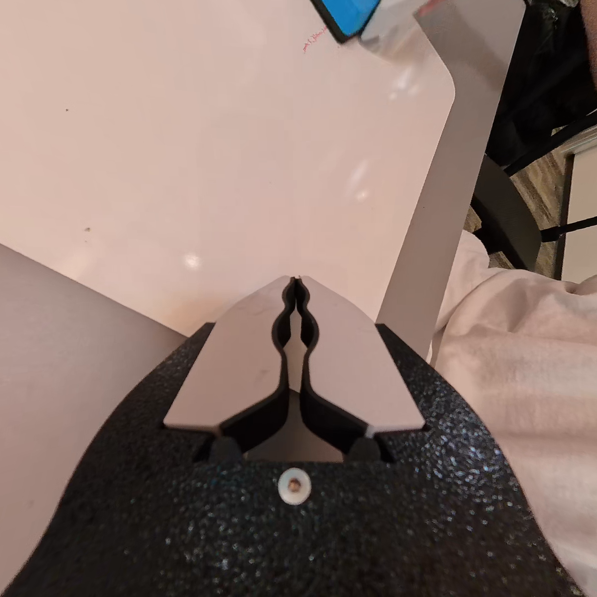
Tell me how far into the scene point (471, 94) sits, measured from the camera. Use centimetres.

~27.9 cm

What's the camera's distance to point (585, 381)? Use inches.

~8.3 in

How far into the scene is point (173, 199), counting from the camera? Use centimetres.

~12.2 cm

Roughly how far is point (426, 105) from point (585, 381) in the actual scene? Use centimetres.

~25.8 cm

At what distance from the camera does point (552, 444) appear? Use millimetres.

~204 mm

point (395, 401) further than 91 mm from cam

no

